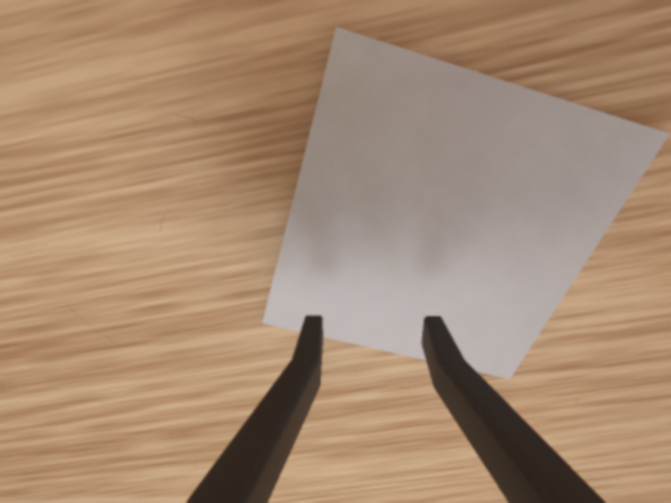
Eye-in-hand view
| distance camera to the tile at [446, 204] | 13.6 cm |
| distance the tile at [446, 204] to pixel [292, 163] | 5.1 cm |
| more distant: pixel [621, 239] or pixel [471, 7] | pixel [621, 239] |
| camera depth of pixel [41, 244] | 14.8 cm |
| pixel [102, 388] or pixel [184, 228] in front | pixel [184, 228] |
| depth to pixel [292, 163] | 13.3 cm |
